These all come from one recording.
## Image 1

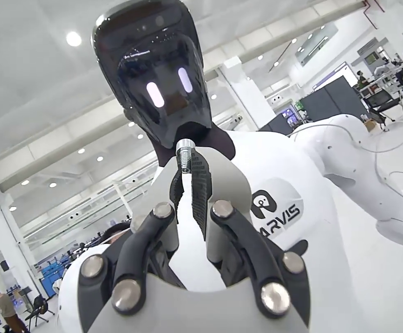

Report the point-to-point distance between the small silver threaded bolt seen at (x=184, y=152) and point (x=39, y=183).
Approx. 23.8 feet
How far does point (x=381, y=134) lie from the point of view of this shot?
Approx. 9.7 feet
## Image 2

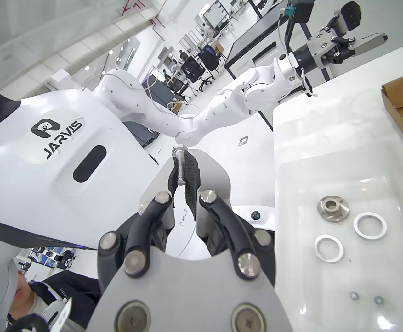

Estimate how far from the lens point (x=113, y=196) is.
Approx. 0.9 feet
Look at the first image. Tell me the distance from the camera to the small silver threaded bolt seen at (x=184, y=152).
Approx. 0.4 feet
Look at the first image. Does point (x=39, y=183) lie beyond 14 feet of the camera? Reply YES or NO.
YES
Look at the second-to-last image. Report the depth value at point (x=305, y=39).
Approx. 20.7 feet
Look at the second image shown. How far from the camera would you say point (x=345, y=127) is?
Approx. 1.2 feet
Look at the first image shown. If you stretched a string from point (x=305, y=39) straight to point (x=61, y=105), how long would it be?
Approx. 24.8 feet
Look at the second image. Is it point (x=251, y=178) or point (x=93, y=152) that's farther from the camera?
Point (x=251, y=178)
